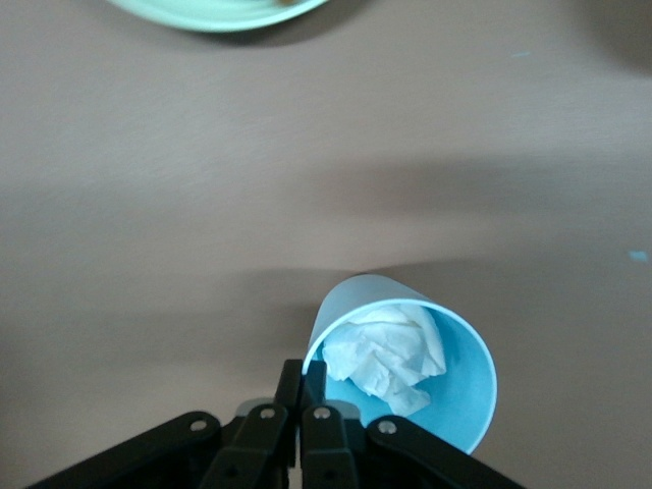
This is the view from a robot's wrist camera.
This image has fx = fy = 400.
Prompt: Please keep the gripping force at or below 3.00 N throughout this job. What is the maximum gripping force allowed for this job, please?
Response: 3.00 N

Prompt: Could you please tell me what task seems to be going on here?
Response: The gripper seems to be taking hold of a light blue cup with crumpled white tissue or paper in it.

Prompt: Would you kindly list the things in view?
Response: Light blue cup, crumpled white tissue or paper, mint green dish, black gripper

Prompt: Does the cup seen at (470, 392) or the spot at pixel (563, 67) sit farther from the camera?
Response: The spot at pixel (563, 67)

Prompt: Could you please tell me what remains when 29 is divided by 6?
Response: 5

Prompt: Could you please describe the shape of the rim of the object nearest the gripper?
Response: Round

